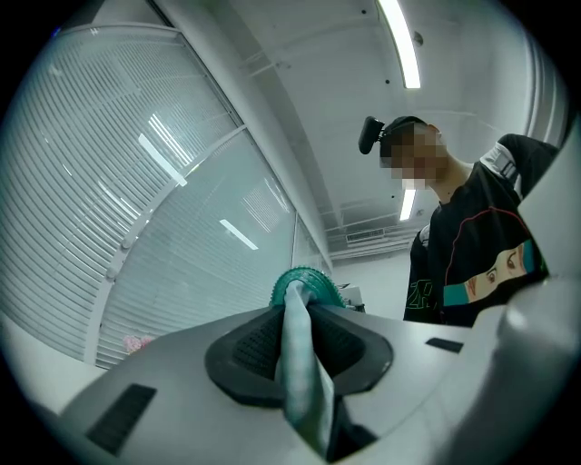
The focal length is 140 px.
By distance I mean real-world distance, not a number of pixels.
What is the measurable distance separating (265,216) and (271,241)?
0.201 m

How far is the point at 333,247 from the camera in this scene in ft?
11.732

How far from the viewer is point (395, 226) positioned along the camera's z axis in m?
2.926

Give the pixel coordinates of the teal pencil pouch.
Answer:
(300, 373)

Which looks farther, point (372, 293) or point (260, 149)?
point (372, 293)

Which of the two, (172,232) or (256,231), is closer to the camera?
(172,232)

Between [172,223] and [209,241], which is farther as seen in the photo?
[209,241]

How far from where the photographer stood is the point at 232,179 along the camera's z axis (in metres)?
0.790

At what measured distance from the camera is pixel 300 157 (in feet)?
7.055

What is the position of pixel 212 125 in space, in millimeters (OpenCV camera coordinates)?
(-505, -693, 656)

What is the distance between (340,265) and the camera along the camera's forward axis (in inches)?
134.63

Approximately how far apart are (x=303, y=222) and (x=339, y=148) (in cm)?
134.4

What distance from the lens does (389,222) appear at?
3.033 metres

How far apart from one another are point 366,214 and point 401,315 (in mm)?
2363

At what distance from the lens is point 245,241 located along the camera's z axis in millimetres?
807

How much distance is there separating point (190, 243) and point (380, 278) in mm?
3522

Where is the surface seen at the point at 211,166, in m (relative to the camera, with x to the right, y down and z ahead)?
(-0.443, -0.376, 0.641)

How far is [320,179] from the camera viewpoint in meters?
2.441

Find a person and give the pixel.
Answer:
(474, 250)
